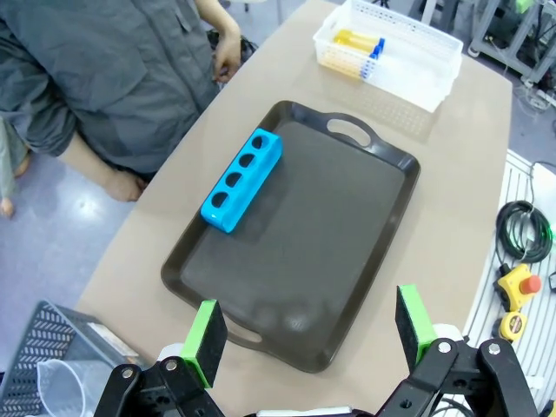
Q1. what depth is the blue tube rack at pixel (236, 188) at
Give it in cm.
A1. 46.3

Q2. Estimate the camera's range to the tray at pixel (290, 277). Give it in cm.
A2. 47.1

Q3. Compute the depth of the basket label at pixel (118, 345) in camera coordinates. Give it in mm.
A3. 405

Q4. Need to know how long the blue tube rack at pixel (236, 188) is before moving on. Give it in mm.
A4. 174

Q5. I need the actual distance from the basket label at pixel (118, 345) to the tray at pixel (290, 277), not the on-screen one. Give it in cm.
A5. 28.7

